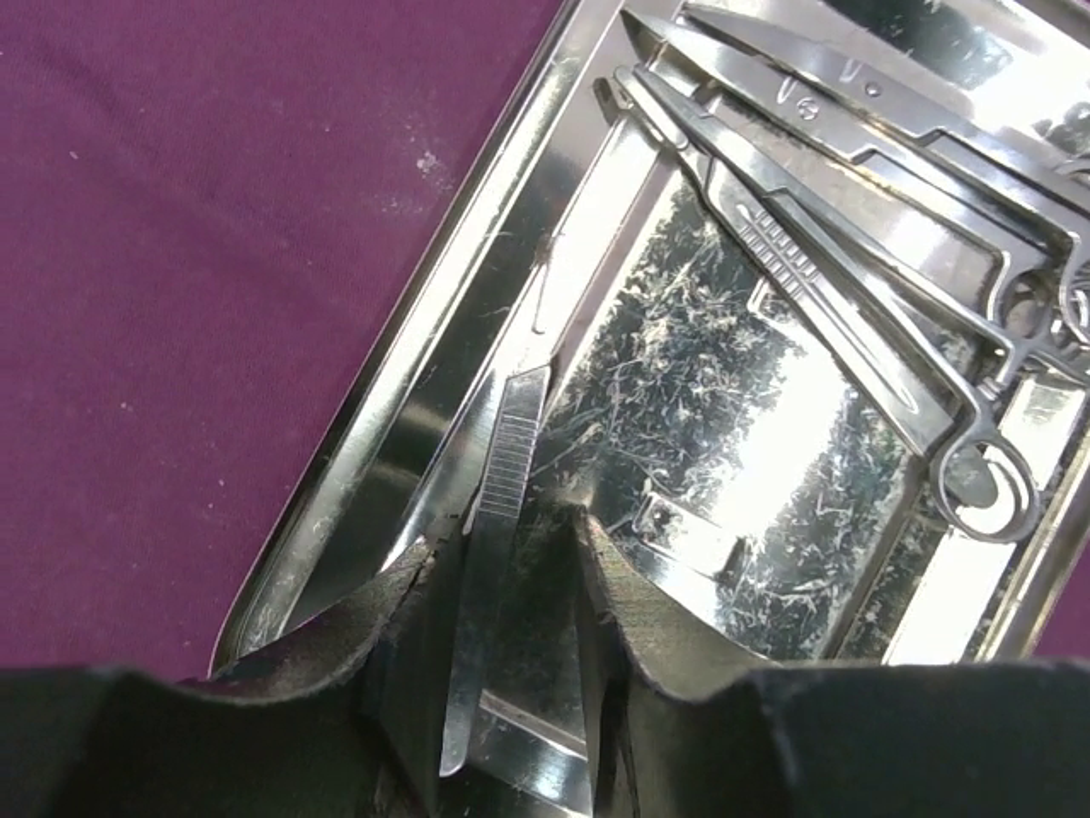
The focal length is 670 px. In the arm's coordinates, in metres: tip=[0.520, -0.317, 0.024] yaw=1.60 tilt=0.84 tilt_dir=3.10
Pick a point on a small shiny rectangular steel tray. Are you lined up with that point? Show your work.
Small shiny rectangular steel tray: pixel (709, 430)
Spot straight below the gripper: (519, 524)
Offset right in the picture ≈ 0.044 m
Offset up in the picture ≈ 0.021 m
Picture right, in the arm's axes = (cos(yaw), sin(yaw)) = (cos(1.60), sin(1.60)) = (-0.029, 1.000)
Picture up, in the arm's axes = (-sin(yaw), cos(yaw)) = (-1.000, -0.029)
Move = offset right × picture right + offset up × picture up = 0.044 × (-0.029, 1.000) + 0.021 × (-1.000, -0.029) = (-0.022, 0.043) m
Target = tip + move = (0.520, -0.317) + (-0.022, 0.043) = (0.498, -0.274) m
Distance to move = √((-0.022)² + 0.043²) = 0.048 m
Lined up (within 0.02 m)? 0.048 ≥ 0.02, so no
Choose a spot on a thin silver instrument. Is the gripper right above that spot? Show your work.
Thin silver instrument: pixel (690, 123)
Spot straight below the gripper: (519, 524)
Offset right in the picture ≈ 0.039 m
Offset up in the picture ≈ 0.090 m
Picture right, in the arm's axes = (cos(yaw), sin(yaw)) = (cos(1.60), sin(1.60)) = (-0.029, 1.000)
Picture up, in the arm's axes = (-sin(yaw), cos(yaw)) = (-1.000, -0.029)
Move = offset right × picture right + offset up × picture up = 0.039 × (-0.029, 1.000) + 0.090 × (-1.000, -0.029) = (-0.091, 0.036) m
Target = tip + move = (0.520, -0.317) + (-0.091, 0.036) = (0.429, -0.281) m
Distance to move = √((-0.091)² + 0.036²) = 0.098 m
Lined up (within 0.02 m)? 0.098 ≥ 0.02, so no
